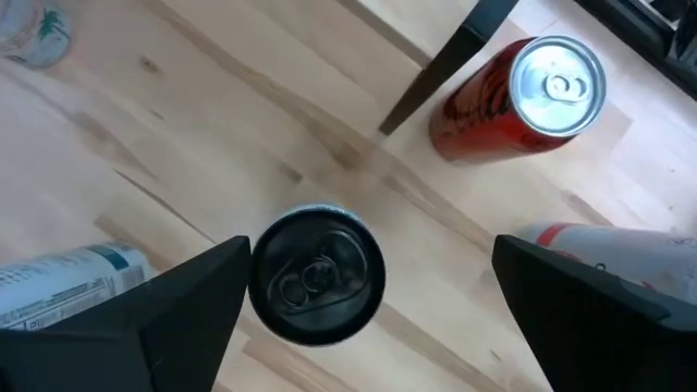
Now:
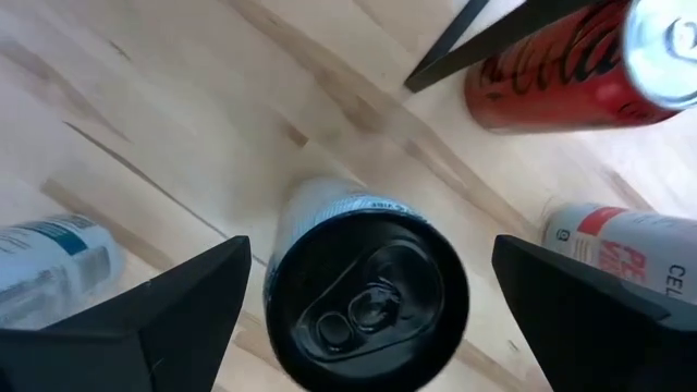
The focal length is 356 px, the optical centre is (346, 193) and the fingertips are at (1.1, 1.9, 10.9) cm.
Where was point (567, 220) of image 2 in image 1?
[530, 236]
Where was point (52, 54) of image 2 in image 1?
[108, 120]
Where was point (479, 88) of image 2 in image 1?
[437, 130]
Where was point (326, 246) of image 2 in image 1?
[285, 235]
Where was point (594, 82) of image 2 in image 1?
[499, 120]
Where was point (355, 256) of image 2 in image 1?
[305, 240]
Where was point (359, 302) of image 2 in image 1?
[309, 271]
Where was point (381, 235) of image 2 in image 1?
[322, 227]
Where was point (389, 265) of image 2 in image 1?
[328, 246]
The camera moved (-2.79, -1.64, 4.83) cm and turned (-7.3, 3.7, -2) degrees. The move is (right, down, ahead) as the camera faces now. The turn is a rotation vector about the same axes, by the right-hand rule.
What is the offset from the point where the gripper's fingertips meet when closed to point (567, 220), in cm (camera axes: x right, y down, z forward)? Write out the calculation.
In image 1: (530, 236)
Lens distortion: small
With the camera's turn undone = (530, 236) rotated by (7.3, -3.7, 2) degrees = (500, 196)
Disparity in x = 500 - 567 = -67 px
Pixels from centre = 500 - 346 = 154 px
Depth = (focal length · move right - pixels from centre · move ahead) / disparity = (356 · (-2.79) - 154 · 4.83) / (-67) = (-993.24 - 743.82) / (-67) = -1737.06 / (-67) = 25.9 cm
Right of the camera ≈ 16.3 cm
Down from the camera ≈ 2.0 cm
Offset = (right, down, depth) - fingertips = (16.3, 2.0, 25.9) - (1.1, 1.9, 10.9) = (15.2, 0.1, 15.0) cm
Between the fingers? no
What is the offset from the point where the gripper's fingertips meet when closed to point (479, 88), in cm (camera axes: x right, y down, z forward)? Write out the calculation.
In image 1: (437, 130)
Lens distortion: small
With the camera's turn undone = (437, 130) rotated by (7.3, -3.7, 2) degrees = (418, 86)
Disparity in x = 418 - 479 = -61 px
Pixels from centre = 418 - 346 = 72 px
Depth = (focal length · move right - pixels from centre · move ahead) / disparity = (356 · (-2.79) - 72 · 4.83) / (-61) = (-993.24 - 347.76) / (-61) = -1341 / (-61) = 22.0 cm
Right of the camera = (x - centre x) · depth / focal length = (479 - 346) · 22.0 / 356 = 8.2 cm
Down from the camera = (y - centre y) · depth / focal length = (88 - 193) · 22.0 / 356 = -6.5 cm
Offset = (right, down, depth) - fingertips = (8.2, -6.5, 22.0) - (1.1, 1.9, 10.9) = (7.1, -8.4, 11.1) cm
Between the fingers? no
